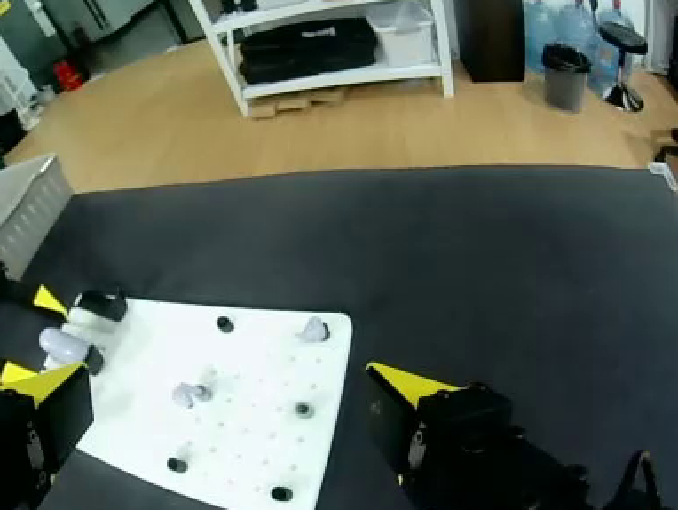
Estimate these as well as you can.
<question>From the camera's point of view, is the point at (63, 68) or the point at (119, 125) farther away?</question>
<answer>the point at (63, 68)</answer>
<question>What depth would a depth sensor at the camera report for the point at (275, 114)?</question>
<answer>194 cm</answer>
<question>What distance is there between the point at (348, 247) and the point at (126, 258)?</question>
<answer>25 cm</answer>
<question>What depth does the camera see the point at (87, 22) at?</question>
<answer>279 cm</answer>
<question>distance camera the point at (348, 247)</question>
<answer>34 cm</answer>
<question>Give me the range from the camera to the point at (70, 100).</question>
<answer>324 cm</answer>
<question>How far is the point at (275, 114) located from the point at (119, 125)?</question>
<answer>137 cm</answer>
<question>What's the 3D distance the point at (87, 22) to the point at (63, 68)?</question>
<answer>69 cm</answer>
